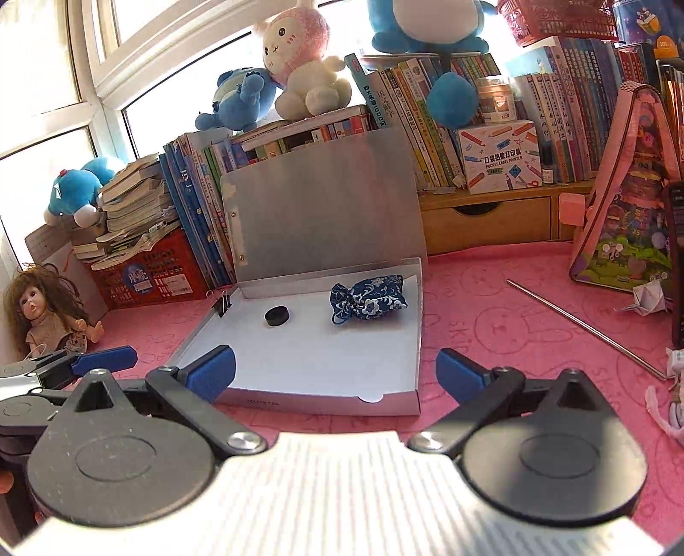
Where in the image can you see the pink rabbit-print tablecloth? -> x=512, y=325
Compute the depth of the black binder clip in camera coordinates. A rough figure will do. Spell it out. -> Four hundred seventy-one millimetres.
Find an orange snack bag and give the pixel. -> Not found.
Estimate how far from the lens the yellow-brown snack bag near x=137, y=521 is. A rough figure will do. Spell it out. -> No yellow-brown snack bag in this image.
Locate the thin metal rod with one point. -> x=585, y=326
